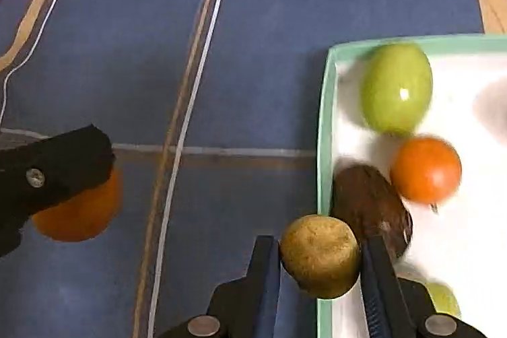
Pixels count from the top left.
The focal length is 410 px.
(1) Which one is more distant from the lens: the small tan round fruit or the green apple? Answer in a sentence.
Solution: Measured from the camera, the farther of the small tan round fruit and the green apple is the green apple.
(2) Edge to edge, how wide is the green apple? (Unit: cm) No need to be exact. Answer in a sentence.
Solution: The width across the green apple works out to 4 centimetres.
